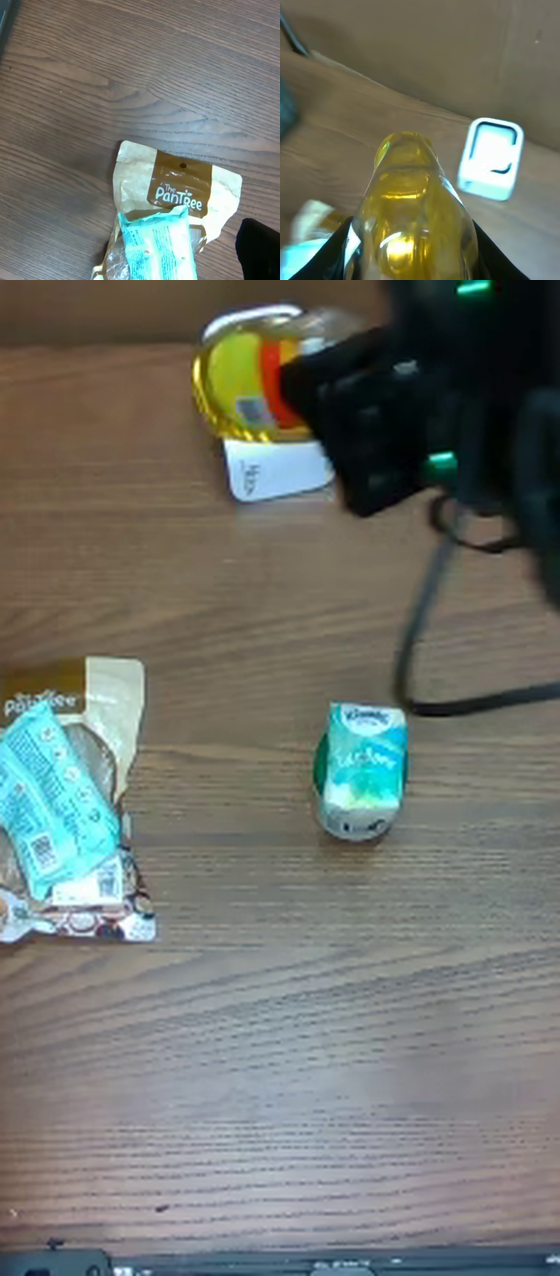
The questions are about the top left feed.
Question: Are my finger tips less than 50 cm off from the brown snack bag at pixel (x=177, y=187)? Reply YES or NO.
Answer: YES

